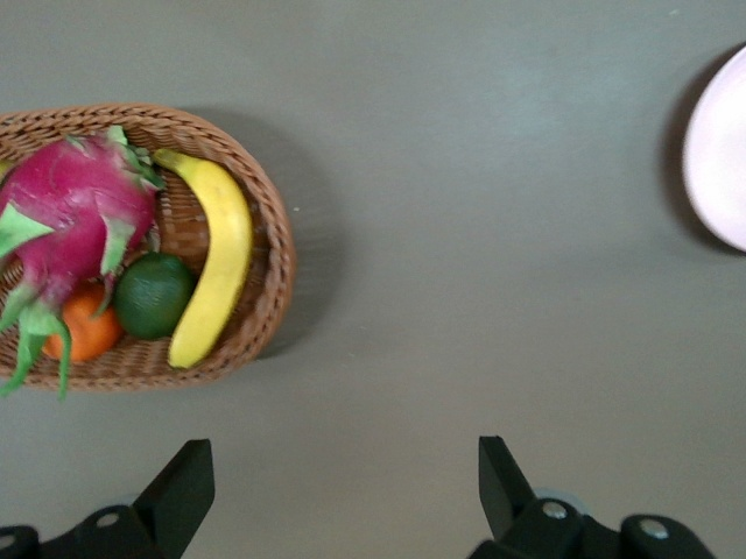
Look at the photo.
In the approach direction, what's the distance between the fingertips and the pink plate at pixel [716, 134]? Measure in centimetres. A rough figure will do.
Estimated 25 centimetres.

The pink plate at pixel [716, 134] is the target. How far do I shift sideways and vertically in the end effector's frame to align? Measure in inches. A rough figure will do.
Shift 12 inches right and 6 inches up.

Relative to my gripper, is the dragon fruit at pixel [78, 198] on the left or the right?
Easy: left.

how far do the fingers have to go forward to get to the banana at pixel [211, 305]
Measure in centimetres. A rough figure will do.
The banana at pixel [211, 305] is 23 centimetres ahead.

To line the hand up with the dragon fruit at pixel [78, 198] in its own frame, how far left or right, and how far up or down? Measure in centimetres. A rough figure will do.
Move 21 centimetres left and 10 centimetres up.

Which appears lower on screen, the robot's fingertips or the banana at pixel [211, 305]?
In the photo, the robot's fingertips appear lower than the banana at pixel [211, 305].

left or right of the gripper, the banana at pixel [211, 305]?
I'm going with left.

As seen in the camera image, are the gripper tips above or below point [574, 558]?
The gripper tips appear above point [574, 558] in the camera image.

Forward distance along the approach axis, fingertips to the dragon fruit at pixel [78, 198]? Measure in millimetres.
I'd say 181 millimetres.

